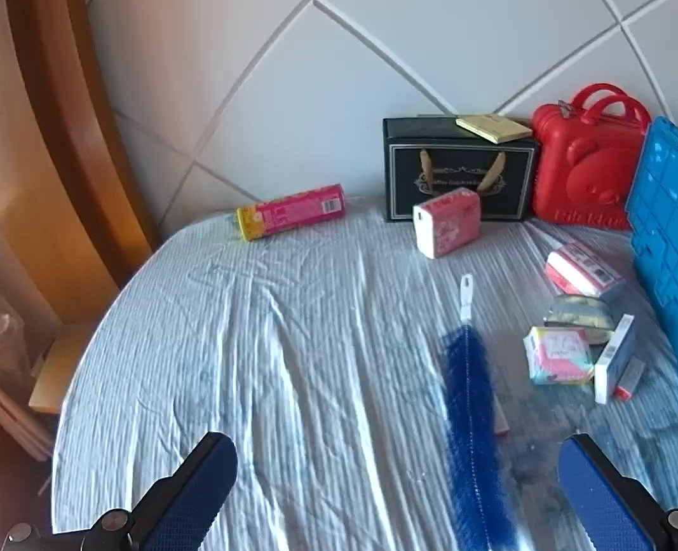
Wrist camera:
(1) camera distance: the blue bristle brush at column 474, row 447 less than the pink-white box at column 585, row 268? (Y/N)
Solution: Y
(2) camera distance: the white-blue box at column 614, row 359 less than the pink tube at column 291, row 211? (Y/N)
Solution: Y
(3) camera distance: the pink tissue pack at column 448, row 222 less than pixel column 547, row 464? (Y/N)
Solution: N
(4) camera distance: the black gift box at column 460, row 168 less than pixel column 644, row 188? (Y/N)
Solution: N
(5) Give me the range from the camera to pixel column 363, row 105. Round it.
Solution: ~74 cm
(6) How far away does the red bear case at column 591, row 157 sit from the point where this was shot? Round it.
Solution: ~58 cm
